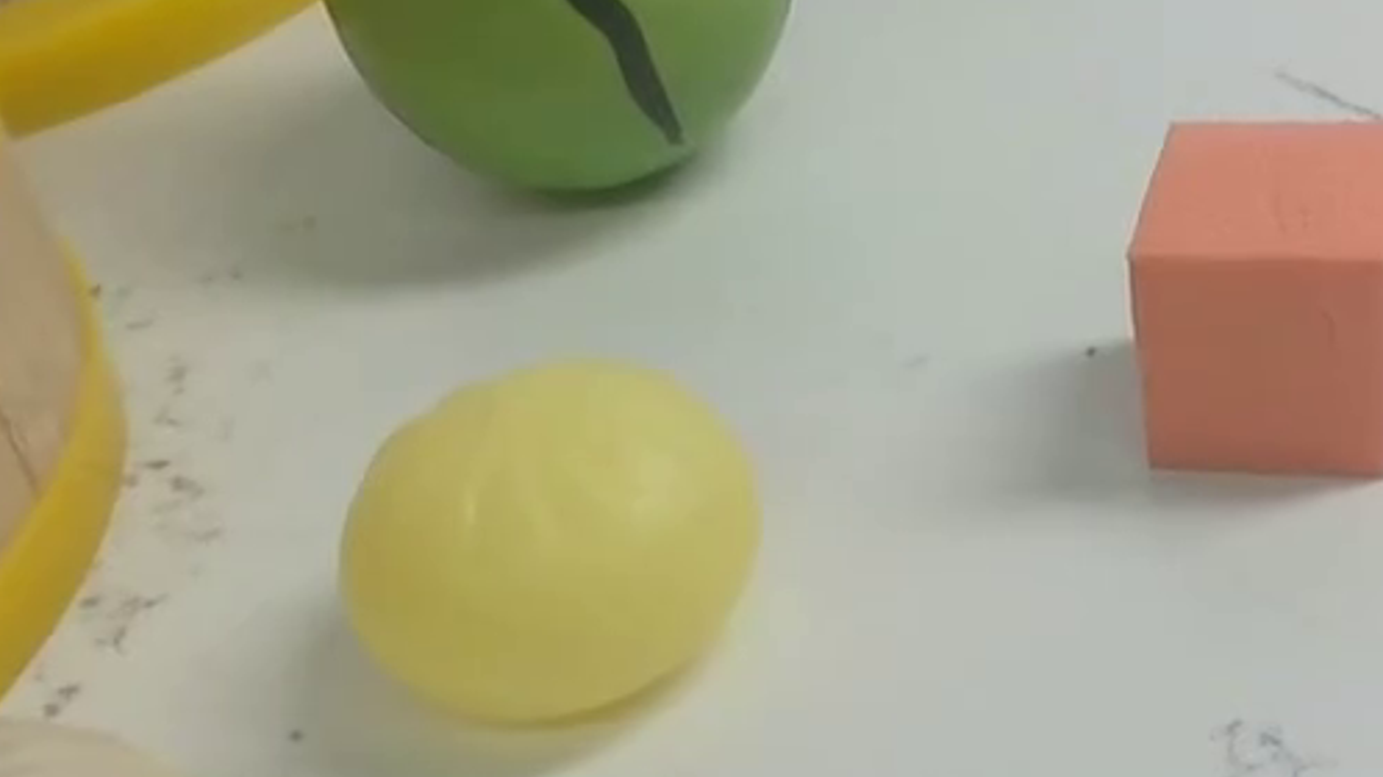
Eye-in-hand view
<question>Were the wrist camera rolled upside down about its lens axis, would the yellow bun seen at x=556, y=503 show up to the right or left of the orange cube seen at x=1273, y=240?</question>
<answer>right</answer>
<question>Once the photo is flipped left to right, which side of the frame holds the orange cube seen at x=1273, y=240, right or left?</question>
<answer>left</answer>
